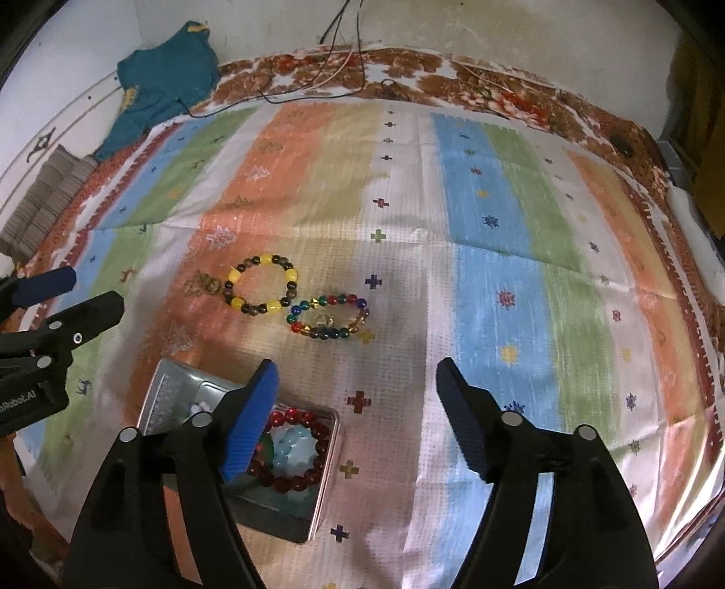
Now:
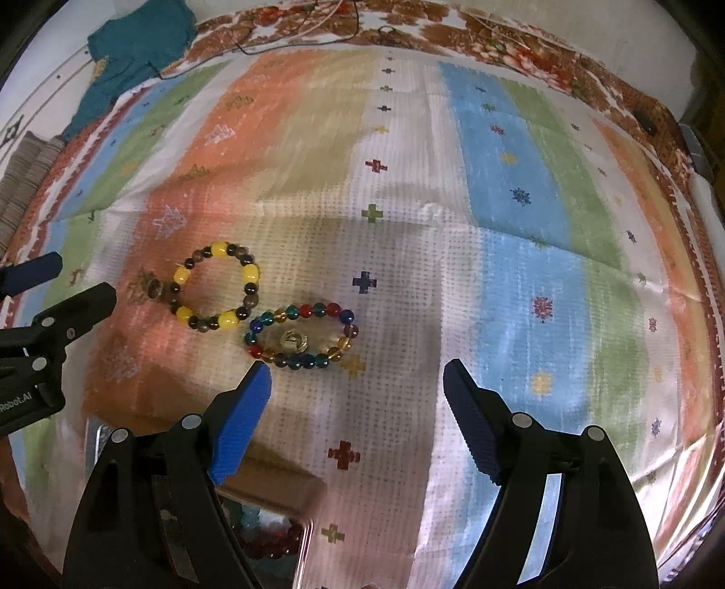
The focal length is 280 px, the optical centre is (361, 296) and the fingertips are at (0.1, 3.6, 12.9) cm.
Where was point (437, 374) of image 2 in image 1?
[426, 340]
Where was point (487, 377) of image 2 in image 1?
[464, 346]
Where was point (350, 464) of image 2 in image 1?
[364, 408]
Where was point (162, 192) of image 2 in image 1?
[214, 215]
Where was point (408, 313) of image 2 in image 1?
[404, 301]
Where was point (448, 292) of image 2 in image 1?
[433, 287]
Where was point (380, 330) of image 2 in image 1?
[385, 312]
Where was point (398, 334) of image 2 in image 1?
[398, 314]
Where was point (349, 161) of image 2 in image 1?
[361, 199]
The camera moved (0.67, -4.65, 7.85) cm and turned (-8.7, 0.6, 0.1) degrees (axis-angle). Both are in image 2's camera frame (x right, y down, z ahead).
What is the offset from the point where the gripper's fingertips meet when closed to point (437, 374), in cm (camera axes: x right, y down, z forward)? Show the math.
Same point in image 1: (426, 340)
Lens distortion: small
Without the rotation = (426, 340) rotated by (8.7, -0.6, -0.1) degrees = (422, 297)
Shift in y = 297 − 374 = -77 px
Pixels from centre = 297 − 296 = 1 px
Depth = (focal length × move down − pixels from centre × move ahead) ÷ shift = (280 × (-4.65) − 1 × 7.85) ÷ (-77) = (-1302 − 7.85) ÷ (-77) = -1309.85 ÷ (-77) = 17.0 cm
Right of the camera ≈ 4.9 cm
Down from the camera ≈ 5.0 cm
From the fingertips = (right, down, depth) − fingertips = (4.9, 5.0, 17.0) − (0.1, 3.6, 12.9) = (4.8, 1.4, 4.1) cm
Is that point where the fingertips would close? no
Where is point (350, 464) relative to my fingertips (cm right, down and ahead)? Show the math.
Same point in image 1: (364, 408)
Lens distortion: too large to triangulate
Depth by eye ≈ 15.1 cm
Right of the camera ≈ -0.7 cm
Down from the camera ≈ 10.5 cm
From the fingertips = (right, down, depth) − fingertips = (-0.7, 10.5, 15.1) − (0.1, 3.6, 12.9) = (-0.8, 6.9, 2.2) cm
Is that point where the fingertips would close? no
